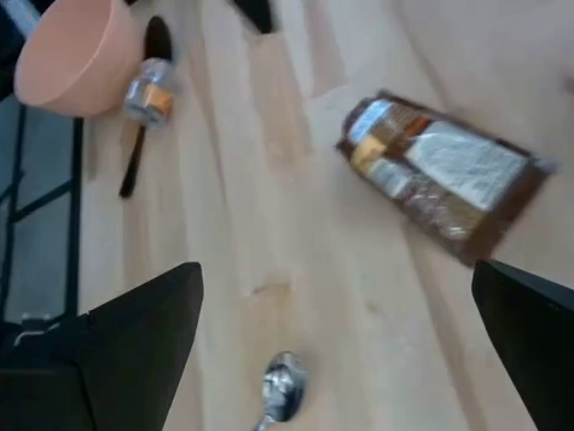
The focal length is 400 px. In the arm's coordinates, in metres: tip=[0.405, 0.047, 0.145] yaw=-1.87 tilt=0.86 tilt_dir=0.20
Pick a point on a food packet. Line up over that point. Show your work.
Food packet: pixel (461, 179)
Spot straight below the gripper: (451, 326)
Error right in the image ≈ 0.018 m
Error up in the image ≈ 0.088 m
Image right, in the arm's axes = (cos(yaw), sin(yaw)) = (cos(-1.87), sin(-1.87)) = (-0.295, -0.956)
Image up, in the arm's axes = (-sin(yaw), cos(yaw)) = (0.956, -0.295)
Move = error right × image right + error up × image up = 0.018 × (-0.295, -0.956) + 0.088 × (0.956, -0.295) = (0.079, -0.043) m
Goal = tip + move = (0.405, 0.047) + (0.079, -0.043) = (0.484, 0.004) m
Length of the move = √(0.079² + (-0.043)²) = 0.090 m
Lined up before the move (within 0.02 m)? 0.090 ≥ 0.02, so no
